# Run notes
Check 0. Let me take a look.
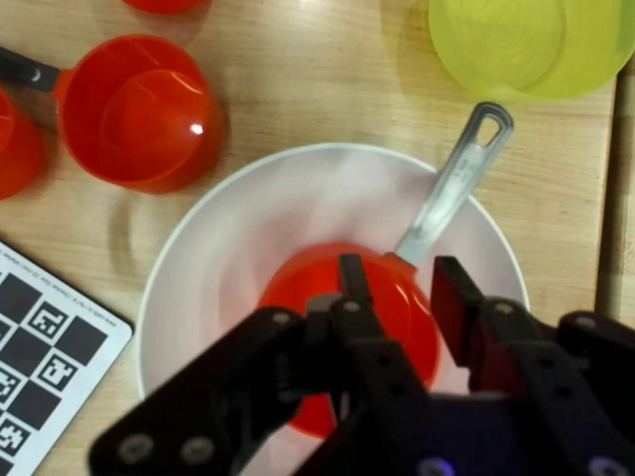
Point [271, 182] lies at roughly 21.6 cm from the camera.
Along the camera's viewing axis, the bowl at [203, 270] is 23.0 cm out.
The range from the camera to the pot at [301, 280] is 21.1 cm.
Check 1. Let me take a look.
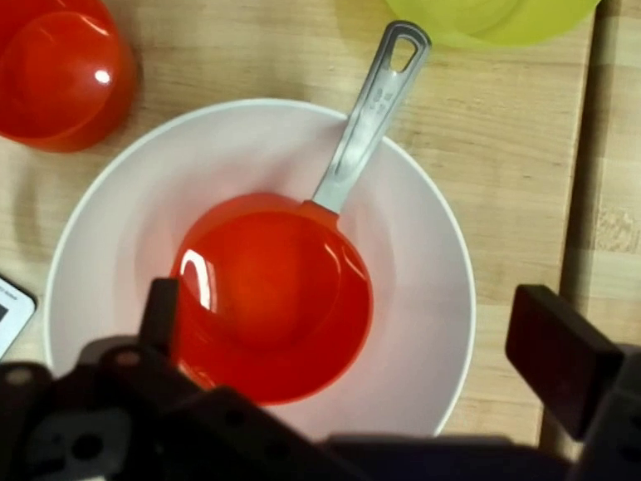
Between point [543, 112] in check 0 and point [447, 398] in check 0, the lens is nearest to point [447, 398] in check 0.
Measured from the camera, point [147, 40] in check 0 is 23.2 cm away.
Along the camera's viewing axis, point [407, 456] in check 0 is 7.1 cm out.
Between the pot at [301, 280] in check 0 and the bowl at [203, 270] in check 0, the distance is 5.1 cm.
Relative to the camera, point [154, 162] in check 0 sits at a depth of 26.6 cm.
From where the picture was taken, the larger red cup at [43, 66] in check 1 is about 28.0 cm away.
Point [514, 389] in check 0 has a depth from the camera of 9.8 cm.
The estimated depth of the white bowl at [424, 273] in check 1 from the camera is 27.8 cm.
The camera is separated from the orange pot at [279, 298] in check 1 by 29.2 cm.
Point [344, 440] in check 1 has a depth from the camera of 10.1 cm.
